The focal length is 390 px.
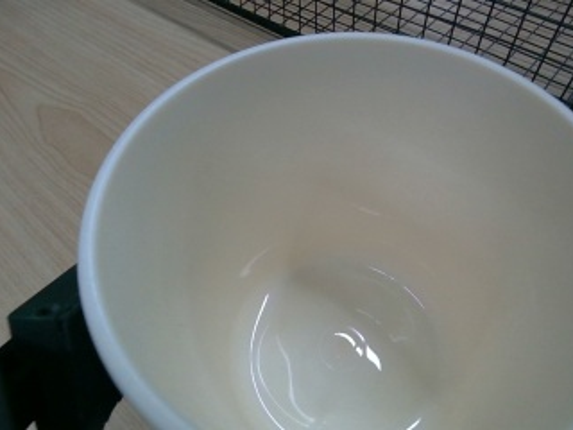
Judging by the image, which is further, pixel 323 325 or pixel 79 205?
pixel 79 205

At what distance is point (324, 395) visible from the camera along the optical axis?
0.110m

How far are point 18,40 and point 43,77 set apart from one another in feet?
0.176

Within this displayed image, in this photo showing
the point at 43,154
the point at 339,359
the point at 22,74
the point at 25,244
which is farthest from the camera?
the point at 22,74

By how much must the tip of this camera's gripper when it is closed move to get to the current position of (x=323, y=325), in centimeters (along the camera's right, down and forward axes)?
(-0.6, 2.9, 1.4)

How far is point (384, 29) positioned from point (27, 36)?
237 millimetres

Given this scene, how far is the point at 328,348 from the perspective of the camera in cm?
12.0

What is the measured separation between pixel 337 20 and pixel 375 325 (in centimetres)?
20.6

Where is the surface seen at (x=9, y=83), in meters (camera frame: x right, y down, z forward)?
(-0.164, -0.078, 0.244)

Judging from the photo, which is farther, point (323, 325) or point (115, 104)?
point (115, 104)

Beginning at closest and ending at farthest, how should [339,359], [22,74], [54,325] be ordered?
[54,325]
[339,359]
[22,74]

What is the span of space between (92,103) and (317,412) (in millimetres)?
204

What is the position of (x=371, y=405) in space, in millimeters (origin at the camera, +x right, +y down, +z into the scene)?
(24, 53, 106)

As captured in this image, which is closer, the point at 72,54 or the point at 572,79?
the point at 572,79

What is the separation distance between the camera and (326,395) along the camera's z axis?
11.0cm

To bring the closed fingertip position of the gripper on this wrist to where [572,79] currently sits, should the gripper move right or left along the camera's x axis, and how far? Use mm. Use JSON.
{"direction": "right", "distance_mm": 135}

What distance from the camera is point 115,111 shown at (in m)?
0.219

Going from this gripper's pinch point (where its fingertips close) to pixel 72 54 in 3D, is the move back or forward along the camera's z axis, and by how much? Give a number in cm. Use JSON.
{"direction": "forward", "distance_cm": 14.6}

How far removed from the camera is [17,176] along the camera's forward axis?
0.197 m

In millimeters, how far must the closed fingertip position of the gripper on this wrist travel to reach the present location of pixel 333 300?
30

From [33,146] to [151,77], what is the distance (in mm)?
73

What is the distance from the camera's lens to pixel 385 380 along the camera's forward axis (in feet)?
0.363

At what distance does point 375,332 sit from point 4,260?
15.2cm

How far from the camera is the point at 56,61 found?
0.254 metres

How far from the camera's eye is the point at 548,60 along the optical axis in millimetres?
207

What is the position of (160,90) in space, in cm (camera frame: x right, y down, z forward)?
(-7.1, -7.1, 22.8)

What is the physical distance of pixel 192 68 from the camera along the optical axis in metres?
0.238
